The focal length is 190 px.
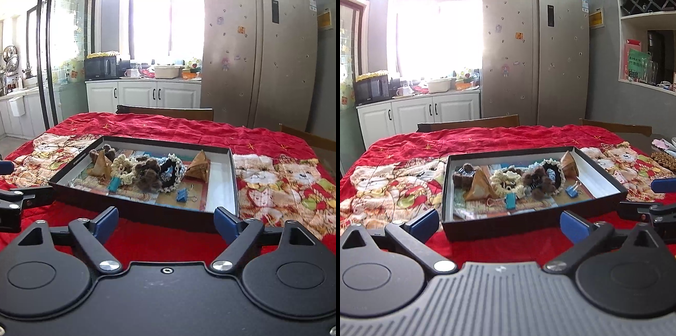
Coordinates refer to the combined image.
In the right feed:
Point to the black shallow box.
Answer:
(601, 178)

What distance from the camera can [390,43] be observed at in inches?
62.21

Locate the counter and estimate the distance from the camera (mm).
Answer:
(422, 95), 1625 mm

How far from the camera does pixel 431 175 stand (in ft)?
1.36

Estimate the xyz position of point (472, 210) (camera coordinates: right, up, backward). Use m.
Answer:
(-0.060, -0.071, -0.311)

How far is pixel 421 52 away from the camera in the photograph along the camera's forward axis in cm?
180.2

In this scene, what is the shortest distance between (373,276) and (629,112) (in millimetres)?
1489

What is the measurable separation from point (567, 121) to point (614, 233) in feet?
5.36

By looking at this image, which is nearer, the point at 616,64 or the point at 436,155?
the point at 436,155

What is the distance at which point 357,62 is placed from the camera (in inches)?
58.11

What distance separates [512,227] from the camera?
267 mm

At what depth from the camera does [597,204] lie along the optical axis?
0.29m

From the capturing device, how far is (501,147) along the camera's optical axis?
0.56 m

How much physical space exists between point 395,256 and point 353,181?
44.3cm

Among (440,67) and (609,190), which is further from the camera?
(440,67)

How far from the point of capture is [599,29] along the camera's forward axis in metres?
1.19

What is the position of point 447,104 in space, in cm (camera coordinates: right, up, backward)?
(-58.0, 60.5, -171.6)

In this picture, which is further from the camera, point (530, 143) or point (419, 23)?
point (419, 23)

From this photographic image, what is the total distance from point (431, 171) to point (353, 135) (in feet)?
6.53
